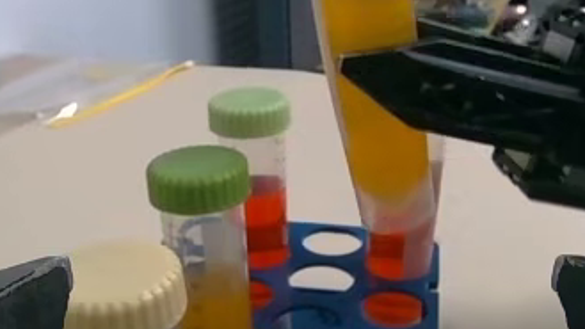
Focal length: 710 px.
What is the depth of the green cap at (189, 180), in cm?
22.5
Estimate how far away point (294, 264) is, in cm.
30.8
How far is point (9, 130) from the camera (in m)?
0.653
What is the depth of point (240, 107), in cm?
27.9
